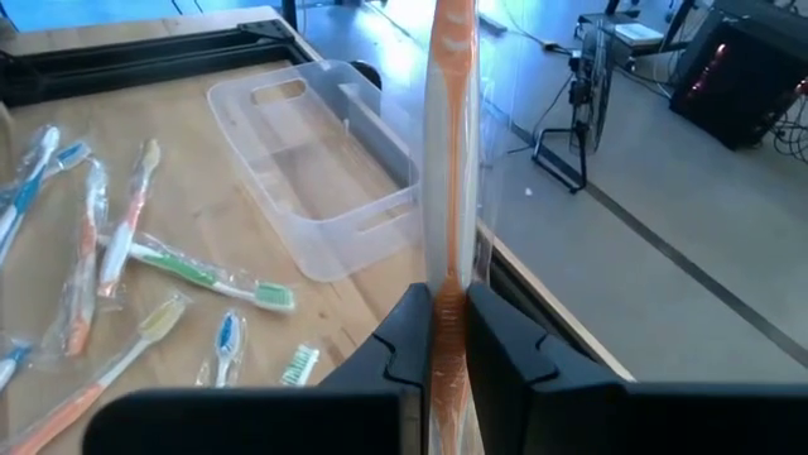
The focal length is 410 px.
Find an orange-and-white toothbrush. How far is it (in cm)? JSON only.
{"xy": [452, 67], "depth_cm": 9.4}
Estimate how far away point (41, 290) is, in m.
0.294
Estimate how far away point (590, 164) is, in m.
1.957
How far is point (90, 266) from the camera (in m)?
0.308
